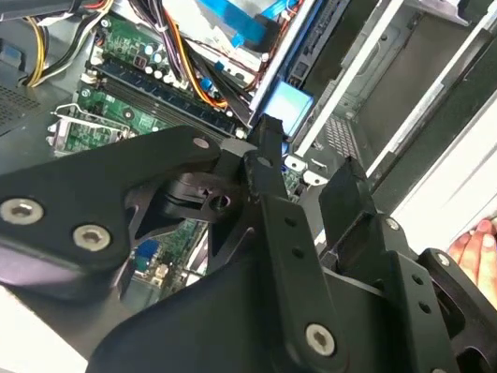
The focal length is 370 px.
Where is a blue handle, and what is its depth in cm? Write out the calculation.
Location: (286, 104)
Opposite edges: (269, 99), (303, 118)
Size in pixels = √((303 − 269)² + (118 − 99)²) = 39 px
True size ≈ 2.3 cm
Depth = focal length × true size ÷ size in pixels = 370 × 2.3 ÷ 39 = 21.8 cm
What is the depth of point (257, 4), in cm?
33.4
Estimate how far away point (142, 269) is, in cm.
43.2
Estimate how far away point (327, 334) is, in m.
0.067
